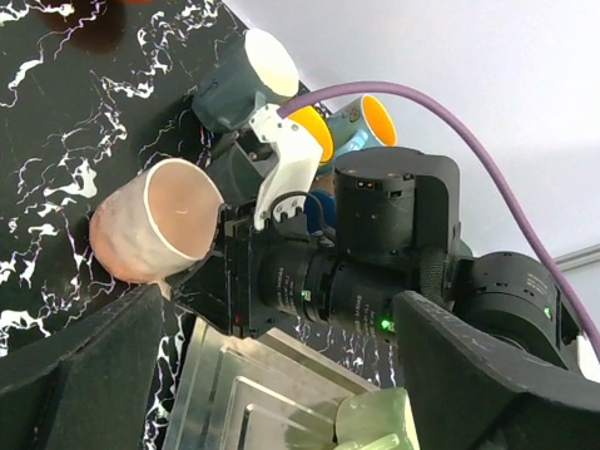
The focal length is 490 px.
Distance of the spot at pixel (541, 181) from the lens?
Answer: Roughly 93.2cm.
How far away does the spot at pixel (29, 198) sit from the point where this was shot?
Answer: Roughly 38.8cm.
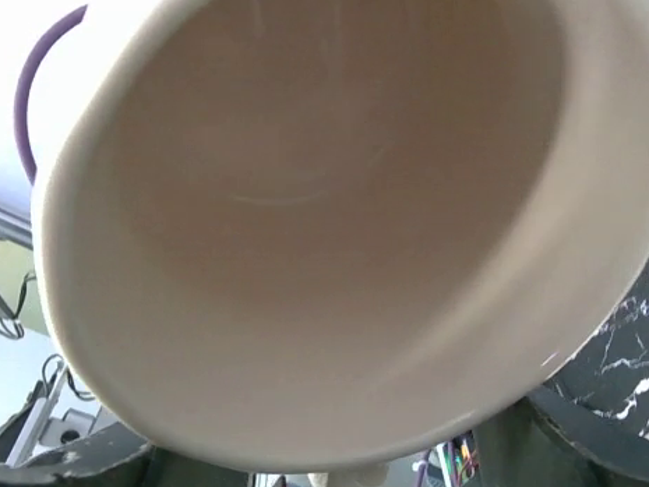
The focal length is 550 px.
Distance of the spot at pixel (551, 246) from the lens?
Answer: Roughly 9.8cm.
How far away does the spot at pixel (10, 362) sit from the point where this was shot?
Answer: Roughly 216.0cm.
